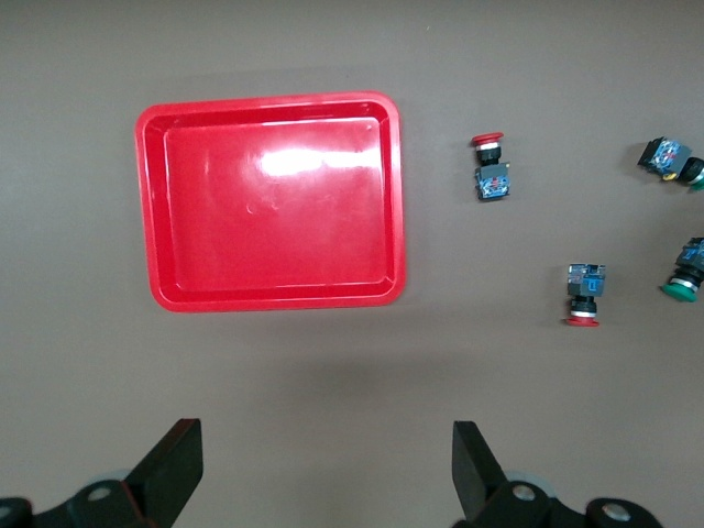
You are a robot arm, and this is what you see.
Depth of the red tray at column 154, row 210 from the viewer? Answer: 54.3 cm
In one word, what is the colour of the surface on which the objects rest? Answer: Grey
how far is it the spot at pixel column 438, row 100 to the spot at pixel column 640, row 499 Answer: 60.6 cm
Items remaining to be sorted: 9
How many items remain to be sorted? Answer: 9 items
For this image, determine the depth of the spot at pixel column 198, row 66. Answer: 54.1 cm
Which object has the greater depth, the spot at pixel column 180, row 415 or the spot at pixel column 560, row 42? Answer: the spot at pixel column 180, row 415
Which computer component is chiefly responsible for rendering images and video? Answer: The graphics processing unit
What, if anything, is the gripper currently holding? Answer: Nothing
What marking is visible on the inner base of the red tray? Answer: A bright, glossy reflection of light is visible on its base.
